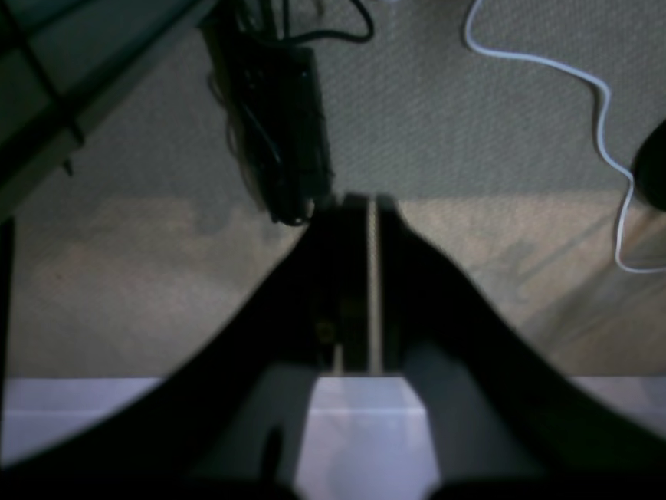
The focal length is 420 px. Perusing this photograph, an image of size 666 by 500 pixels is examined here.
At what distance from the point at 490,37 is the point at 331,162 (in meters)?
0.14

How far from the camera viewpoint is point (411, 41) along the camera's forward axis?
276 millimetres

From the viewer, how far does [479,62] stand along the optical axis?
280 mm

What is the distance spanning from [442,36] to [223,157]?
7.21 inches

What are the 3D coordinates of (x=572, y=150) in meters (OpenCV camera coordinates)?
(0.189, -0.078, 0.316)

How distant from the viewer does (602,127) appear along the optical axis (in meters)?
0.30

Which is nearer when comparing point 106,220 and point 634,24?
point 634,24

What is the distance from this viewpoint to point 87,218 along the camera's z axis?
0.38 meters

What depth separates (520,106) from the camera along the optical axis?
29.7cm

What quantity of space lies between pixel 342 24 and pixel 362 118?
0.211ft

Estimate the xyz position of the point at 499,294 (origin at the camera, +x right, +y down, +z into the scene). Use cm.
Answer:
(17.3, 4.6, 42.2)

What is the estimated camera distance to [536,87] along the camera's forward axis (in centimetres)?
28.7

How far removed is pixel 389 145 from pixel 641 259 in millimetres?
277

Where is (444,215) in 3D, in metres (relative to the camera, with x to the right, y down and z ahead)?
(0.098, -0.030, 0.362)

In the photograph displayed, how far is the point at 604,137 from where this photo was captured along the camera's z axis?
1.006ft

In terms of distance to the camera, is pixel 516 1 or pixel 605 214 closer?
pixel 516 1

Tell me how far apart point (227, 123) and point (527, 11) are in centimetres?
21.7

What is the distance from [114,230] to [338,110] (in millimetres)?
226

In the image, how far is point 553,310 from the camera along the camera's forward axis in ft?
1.42

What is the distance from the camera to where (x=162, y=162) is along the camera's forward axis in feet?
1.12

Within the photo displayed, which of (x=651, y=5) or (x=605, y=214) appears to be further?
(x=605, y=214)
